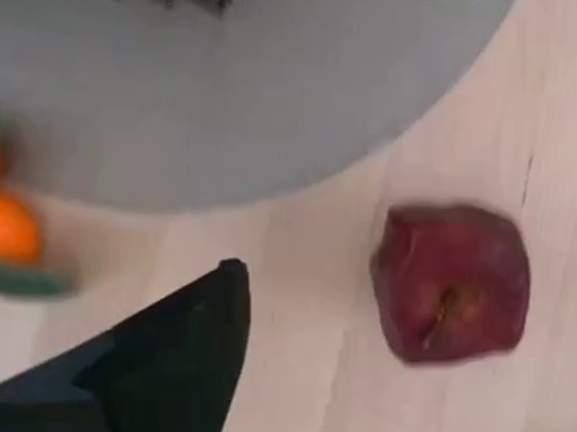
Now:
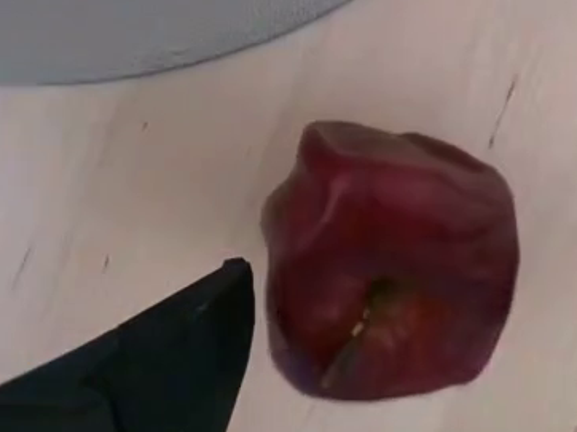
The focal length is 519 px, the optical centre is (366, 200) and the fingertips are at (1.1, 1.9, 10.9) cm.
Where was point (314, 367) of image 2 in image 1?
[417, 341]
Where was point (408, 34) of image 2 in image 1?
[453, 140]
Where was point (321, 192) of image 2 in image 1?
[406, 239]
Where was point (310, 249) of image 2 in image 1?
[405, 274]
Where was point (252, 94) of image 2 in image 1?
[356, 194]
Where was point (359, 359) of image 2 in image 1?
[442, 335]
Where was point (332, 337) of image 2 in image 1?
[425, 323]
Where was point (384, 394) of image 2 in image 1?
[459, 356]
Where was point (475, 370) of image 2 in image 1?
[515, 336]
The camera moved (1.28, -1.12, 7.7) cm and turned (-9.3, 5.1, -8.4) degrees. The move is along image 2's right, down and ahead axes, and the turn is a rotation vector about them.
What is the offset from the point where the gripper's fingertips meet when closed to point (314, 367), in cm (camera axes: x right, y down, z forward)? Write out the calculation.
Match in image 1: (417, 341)
Lens distortion: small
With the camera's turn undone = (417, 341) rotated by (9.3, -5.1, 8.4) degrees = (356, 256)
Disparity in y = 256 − 367 = -111 px
Pixels from centre = 256 − 200 = 56 px
Depth = (focal length × move down − pixels from centre × move ahead) / disparity = (519 × (-1.12) − 56 × 7.7) / (-111) = (-581.28 − 431.2) / (-111) = -1012.48 / (-111) = 9.1 cm
Right of the camera = (x − centre x) × depth / focal length = (314 − 366) × 9.1 / 519 = -0.9 cm
Down from the camera = (y − centre y) × depth / focal length = (367 − 200) × 9.1 / 519 = 2.9 cm
Offset = (right, down, depth) − fingertips = (-0.9, 2.9, 9.1) − (1.1, 1.9, 10.9) = (-2.0, 1.0, -1.8) cm
Between the fingers? yes
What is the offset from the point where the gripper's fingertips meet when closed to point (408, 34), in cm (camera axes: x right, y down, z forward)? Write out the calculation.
Match in image 1: (453, 140)
Lens distortion: small
With the camera's turn undone = (453, 140) rotated by (9.3, -5.1, 8.4) degrees = (422, 64)
Disparity in y = 64 − 34 = 30 px
Pixels from centre = 64 − 200 = -136 px
Depth = (focal length × move down − pixels from centre × move ahead) / disparity = (519 × (-1.12) − (-136) × 7.7) / 30 = (-581.28 − (-1047.2)) / 30 = 465.92 / 30 = 15.5 cm
Right of the camera = (x − centre x) × depth / focal length = (408 − 366) × 15.5 / 519 = 1.3 cm
Down from the camera = (y − centre y) × depth / focal length = (34 − 200) × 15.5 / 519 = -5.0 cm
Offset = (right, down, depth) − fingertips = (1.3, -5.0, 15.5) − (1.1, 1.9, 10.9) = (0.2, -6.9, 4.6) cm
Between the fingers? no
